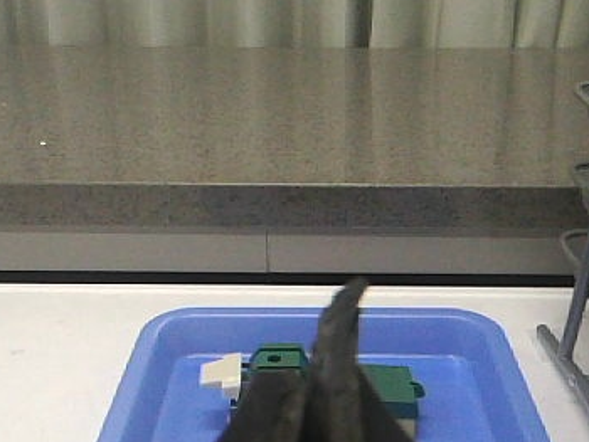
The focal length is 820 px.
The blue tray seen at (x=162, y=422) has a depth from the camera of 0.542 m.
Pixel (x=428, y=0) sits 1.228 m from the camera.
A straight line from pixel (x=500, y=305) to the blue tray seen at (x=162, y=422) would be 0.305 m long.
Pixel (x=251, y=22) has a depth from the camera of 1.209 m.
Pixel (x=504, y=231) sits 0.706 m from the camera.
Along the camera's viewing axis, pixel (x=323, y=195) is 0.699 m out.
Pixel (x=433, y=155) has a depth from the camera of 0.768 m.
